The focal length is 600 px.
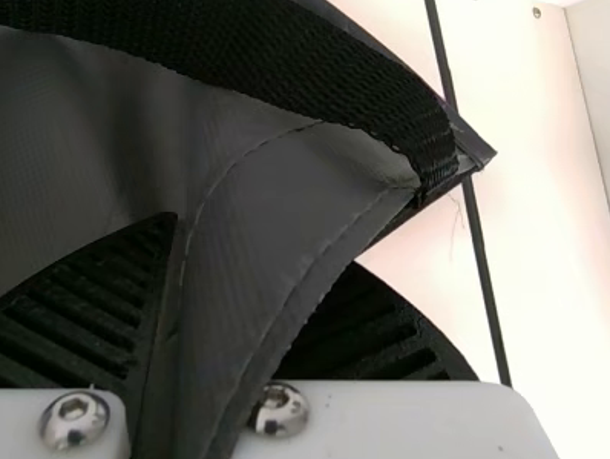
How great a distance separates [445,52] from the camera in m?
0.596

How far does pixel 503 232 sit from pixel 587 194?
20.2cm

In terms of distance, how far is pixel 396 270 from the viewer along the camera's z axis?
0.501 metres

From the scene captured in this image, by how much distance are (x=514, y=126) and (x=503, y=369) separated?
258 mm

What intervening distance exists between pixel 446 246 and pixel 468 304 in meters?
0.056

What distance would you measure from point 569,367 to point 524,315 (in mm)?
92

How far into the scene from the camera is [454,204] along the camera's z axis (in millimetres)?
567

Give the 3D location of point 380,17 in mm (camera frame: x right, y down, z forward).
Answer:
(69, -193, 539)

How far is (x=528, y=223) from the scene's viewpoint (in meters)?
0.649

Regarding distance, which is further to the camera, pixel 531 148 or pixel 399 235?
pixel 531 148

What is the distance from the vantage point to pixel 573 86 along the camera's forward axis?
77.2cm

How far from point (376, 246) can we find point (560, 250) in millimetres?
295

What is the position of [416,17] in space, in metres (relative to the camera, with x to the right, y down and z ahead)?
(0.107, -0.205, 0.574)

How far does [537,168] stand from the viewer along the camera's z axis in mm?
680

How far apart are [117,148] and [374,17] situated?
317 millimetres

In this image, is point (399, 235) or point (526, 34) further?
point (526, 34)

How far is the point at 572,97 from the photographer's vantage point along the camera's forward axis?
76.5cm

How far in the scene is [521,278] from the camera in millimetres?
623

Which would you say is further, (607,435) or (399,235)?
(607,435)

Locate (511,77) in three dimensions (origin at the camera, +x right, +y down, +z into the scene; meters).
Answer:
(0.229, -0.170, 0.674)

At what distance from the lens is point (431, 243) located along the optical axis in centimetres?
53.6
